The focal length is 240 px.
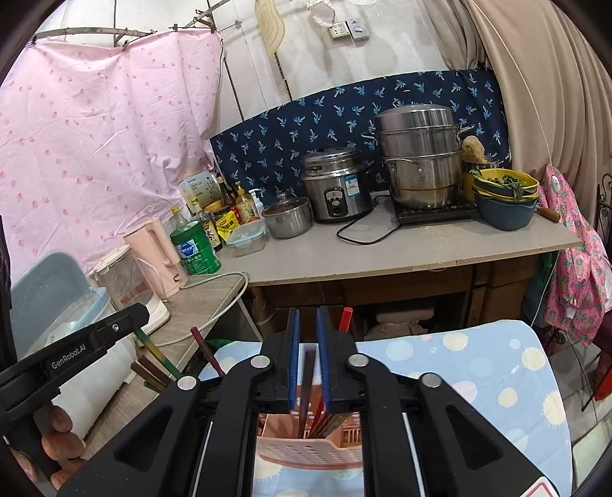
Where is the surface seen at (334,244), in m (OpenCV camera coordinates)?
(0.084, -0.040, 0.733)

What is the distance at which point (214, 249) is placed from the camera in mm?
951

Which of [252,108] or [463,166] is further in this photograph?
[252,108]

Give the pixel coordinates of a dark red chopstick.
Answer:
[307, 379]

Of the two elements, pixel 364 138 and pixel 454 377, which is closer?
pixel 454 377

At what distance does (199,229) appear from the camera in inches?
28.65

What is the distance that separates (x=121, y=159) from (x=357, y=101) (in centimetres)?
95.6

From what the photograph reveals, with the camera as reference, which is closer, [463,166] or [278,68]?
[463,166]

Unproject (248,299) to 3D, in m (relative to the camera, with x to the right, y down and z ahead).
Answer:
(-0.200, 0.144, 0.785)

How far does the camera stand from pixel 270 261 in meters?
0.749

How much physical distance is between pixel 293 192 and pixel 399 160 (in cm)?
64.3

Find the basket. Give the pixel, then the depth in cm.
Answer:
[306, 447], 17.5 cm

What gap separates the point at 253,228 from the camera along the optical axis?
0.876 metres

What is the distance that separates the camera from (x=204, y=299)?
59.4 cm

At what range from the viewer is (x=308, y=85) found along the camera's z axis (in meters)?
0.930

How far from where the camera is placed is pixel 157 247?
1.999 ft

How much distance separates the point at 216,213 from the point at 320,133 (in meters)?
0.577

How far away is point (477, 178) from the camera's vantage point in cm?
54.3

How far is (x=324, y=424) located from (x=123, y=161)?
37.01 inches
